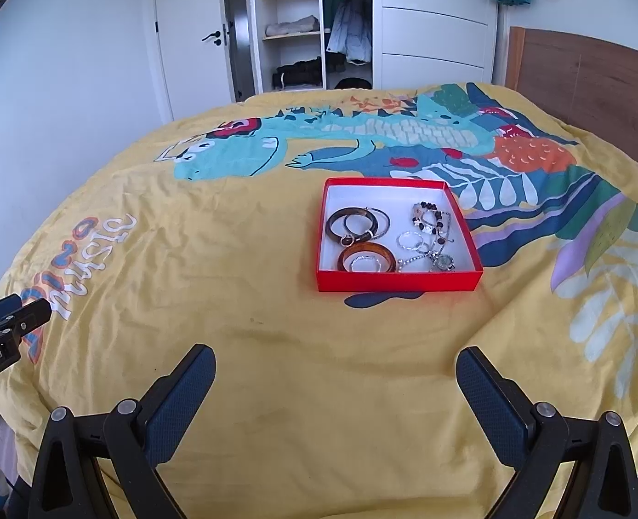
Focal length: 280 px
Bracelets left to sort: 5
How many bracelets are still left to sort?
5 bracelets
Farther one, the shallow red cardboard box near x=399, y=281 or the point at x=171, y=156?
The point at x=171, y=156, by depth.
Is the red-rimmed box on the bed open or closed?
open
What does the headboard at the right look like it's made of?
It looks like it's made of brown wood.
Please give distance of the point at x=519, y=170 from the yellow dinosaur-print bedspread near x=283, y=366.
24.3 inches
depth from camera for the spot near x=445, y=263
About 13.6 inches from the camera.
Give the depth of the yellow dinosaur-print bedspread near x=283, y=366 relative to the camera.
10.6 inches.
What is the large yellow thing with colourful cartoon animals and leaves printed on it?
It is a bedspread covering the bed.
